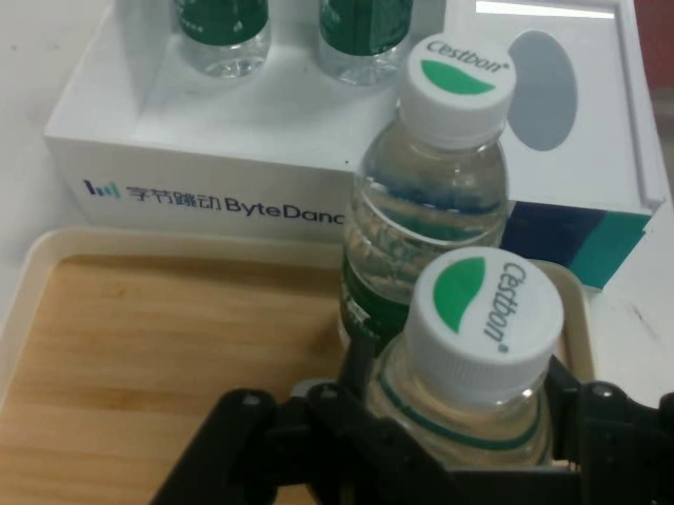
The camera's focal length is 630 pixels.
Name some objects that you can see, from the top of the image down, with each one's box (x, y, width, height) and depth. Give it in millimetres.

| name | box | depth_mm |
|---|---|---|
| white cardboard box | [45, 0, 623, 285] | 416 |
| wooden tray | [0, 229, 593, 276] | 340 |

